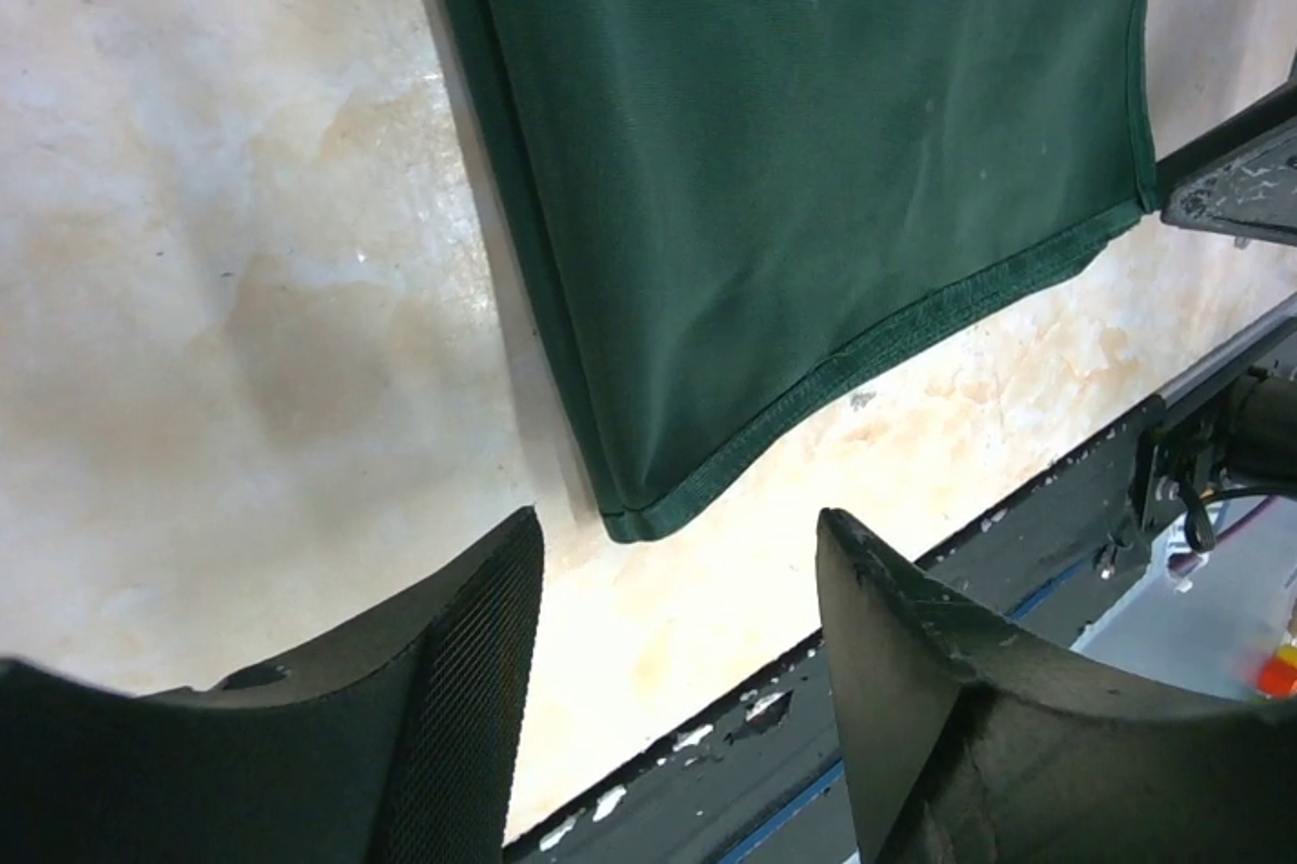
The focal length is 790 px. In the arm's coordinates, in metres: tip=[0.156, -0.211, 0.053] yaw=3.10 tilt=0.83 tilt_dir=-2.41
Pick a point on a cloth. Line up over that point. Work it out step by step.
Cloth: at (810, 168)
Going straight down, the gripper lands at: (570, 465)
Offset right in the image ~ 0.068 m
Offset up in the image ~ 0.065 m
Image right, in the arm's axes = (cos(yaw), sin(yaw)) = (cos(3.10), sin(3.10)) = (-0.999, 0.042)
Image up, in the arm's axes = (-sin(yaw), cos(yaw)) = (-0.042, -0.999)
Move = offset right * image right + offset up * image up = 0.068 * (-0.999, 0.042) + 0.065 * (-0.042, -0.999) = (-0.071, -0.062) m
Goal = tip + move = (0.156, -0.211) + (-0.071, -0.062) = (0.085, -0.273) m
Length of the move = sqrt((-0.071)**2 + (-0.062)**2) = 0.094 m
Lined up to begin with (within 0.02 m)? 0.094 >= 0.02, so no
